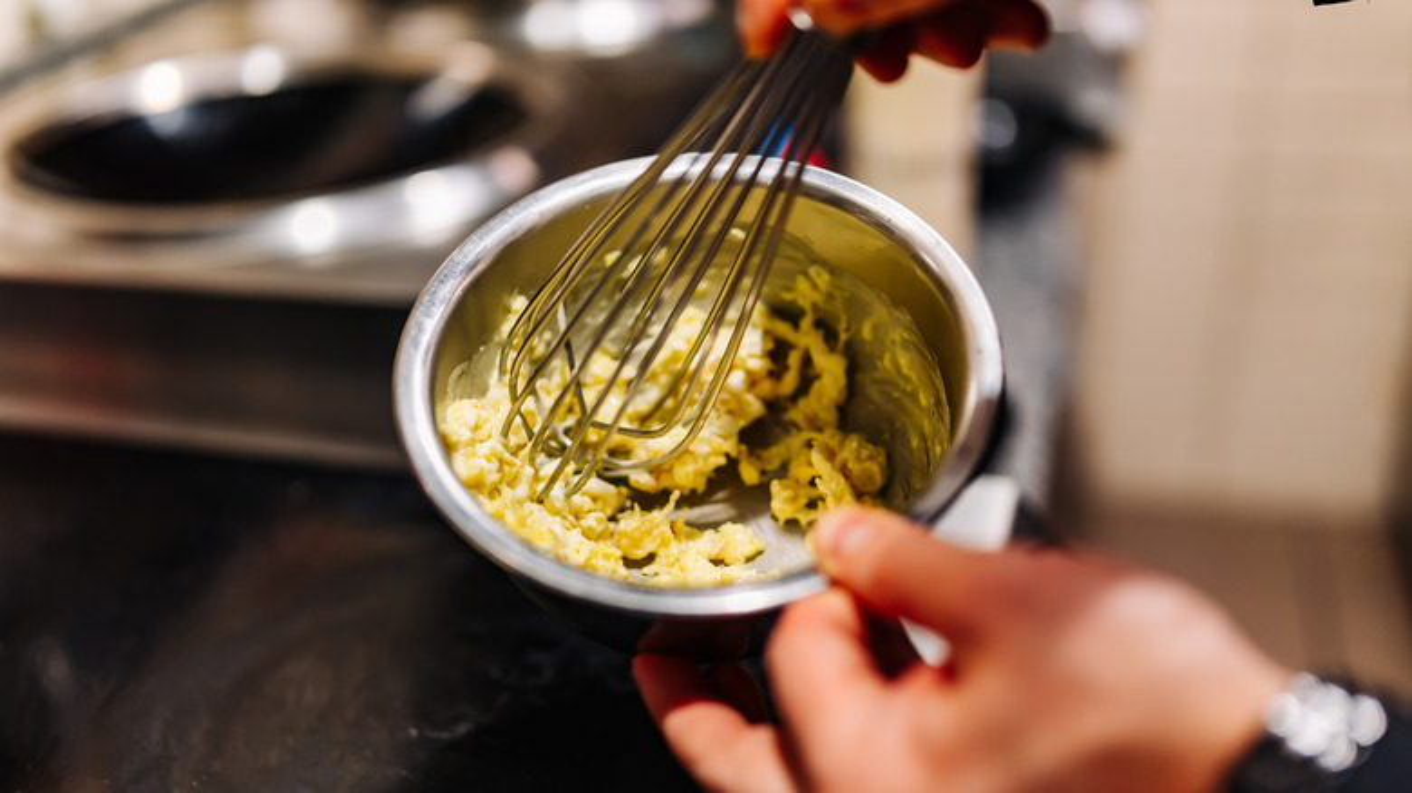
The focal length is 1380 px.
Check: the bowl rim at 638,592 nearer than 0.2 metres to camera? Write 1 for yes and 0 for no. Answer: 0
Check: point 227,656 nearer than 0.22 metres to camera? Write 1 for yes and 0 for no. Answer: 0
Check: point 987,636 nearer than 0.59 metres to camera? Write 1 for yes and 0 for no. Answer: 1
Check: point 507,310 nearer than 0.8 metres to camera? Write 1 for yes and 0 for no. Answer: 1
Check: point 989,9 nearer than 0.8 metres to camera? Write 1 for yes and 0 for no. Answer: 1
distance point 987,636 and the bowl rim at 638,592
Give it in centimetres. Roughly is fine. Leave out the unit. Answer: 8
